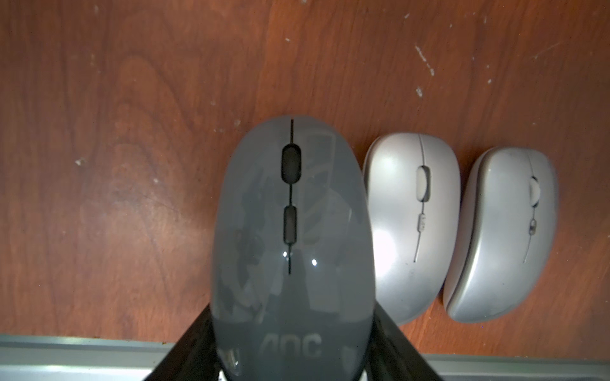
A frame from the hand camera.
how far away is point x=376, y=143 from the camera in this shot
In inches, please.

roughly 4.4 inches

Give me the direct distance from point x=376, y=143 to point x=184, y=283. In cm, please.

roughly 12.3 centimetres

